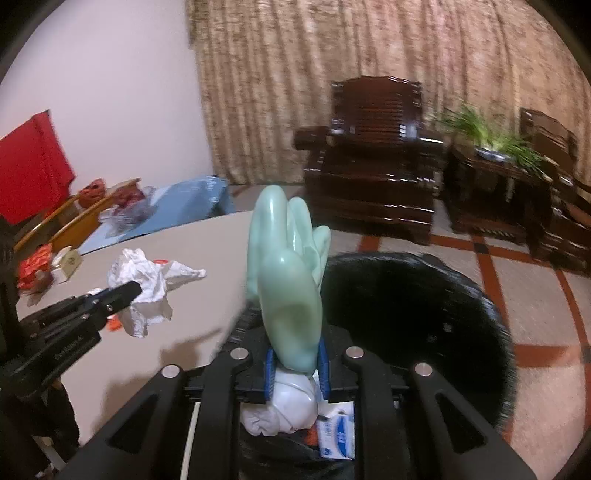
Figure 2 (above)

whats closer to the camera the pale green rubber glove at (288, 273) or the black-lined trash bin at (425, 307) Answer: The pale green rubber glove.
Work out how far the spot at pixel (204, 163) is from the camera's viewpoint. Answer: About 2.36 m.
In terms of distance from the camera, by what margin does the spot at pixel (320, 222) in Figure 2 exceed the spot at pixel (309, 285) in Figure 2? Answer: About 1.39 m.
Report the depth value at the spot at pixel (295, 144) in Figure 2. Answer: About 1.21 m.
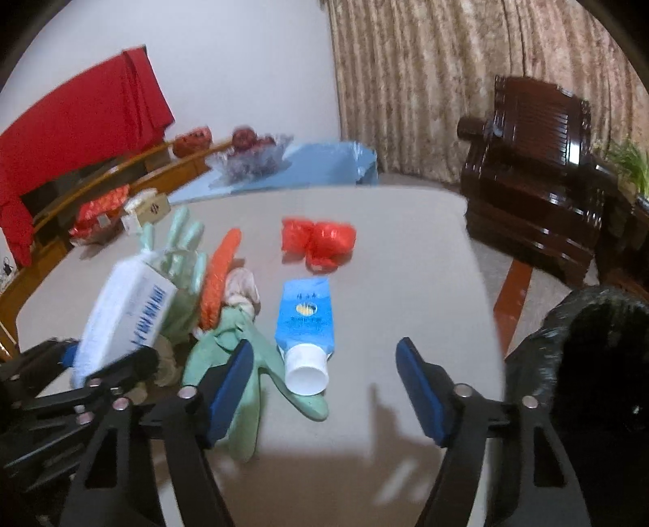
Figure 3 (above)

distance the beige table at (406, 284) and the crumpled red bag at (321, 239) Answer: About 0.10 m.
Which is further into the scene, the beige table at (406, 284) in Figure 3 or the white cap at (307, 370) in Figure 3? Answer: The beige table.
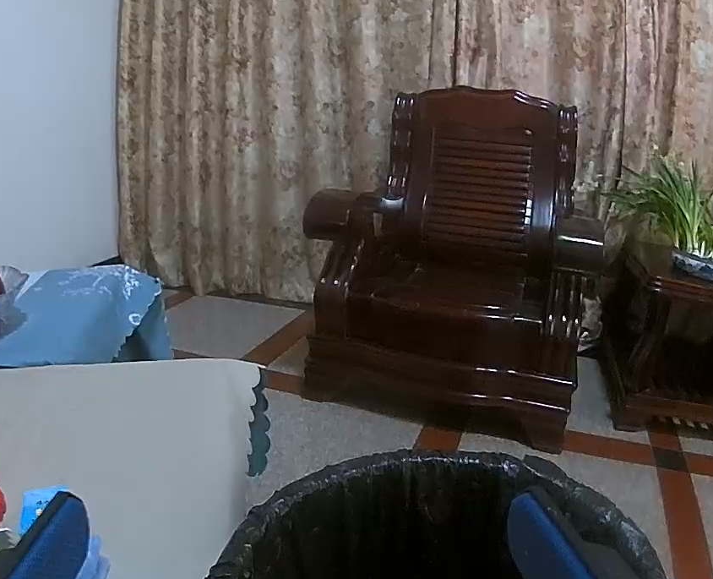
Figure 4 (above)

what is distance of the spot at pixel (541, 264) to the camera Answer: About 1.75 m.
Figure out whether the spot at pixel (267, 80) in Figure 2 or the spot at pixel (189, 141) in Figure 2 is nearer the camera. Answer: The spot at pixel (267, 80) in Figure 2.
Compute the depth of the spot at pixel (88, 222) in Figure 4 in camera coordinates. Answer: About 2.44 m.
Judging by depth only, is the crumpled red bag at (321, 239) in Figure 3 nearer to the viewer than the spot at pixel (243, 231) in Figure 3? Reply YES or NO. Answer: YES.
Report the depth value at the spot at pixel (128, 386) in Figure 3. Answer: About 0.09 m.
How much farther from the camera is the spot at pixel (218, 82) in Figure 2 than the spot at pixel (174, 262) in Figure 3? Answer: 1.67 m.
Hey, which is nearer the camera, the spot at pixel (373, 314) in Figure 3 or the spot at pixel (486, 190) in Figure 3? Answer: The spot at pixel (373, 314) in Figure 3.
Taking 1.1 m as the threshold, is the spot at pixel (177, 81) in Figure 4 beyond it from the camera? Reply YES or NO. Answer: YES.
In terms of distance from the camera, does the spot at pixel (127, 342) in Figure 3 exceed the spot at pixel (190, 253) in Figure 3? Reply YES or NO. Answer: NO.
